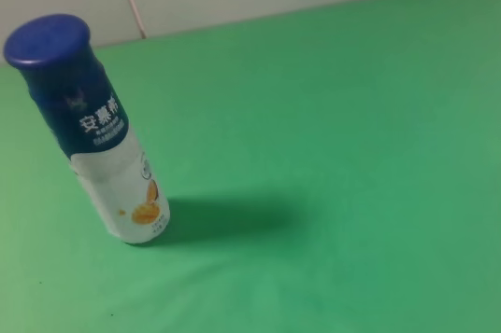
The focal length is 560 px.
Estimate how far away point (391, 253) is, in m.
0.409
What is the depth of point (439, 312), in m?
0.373
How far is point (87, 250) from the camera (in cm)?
44.7
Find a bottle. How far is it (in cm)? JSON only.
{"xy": [76, 98], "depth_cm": 32.9}
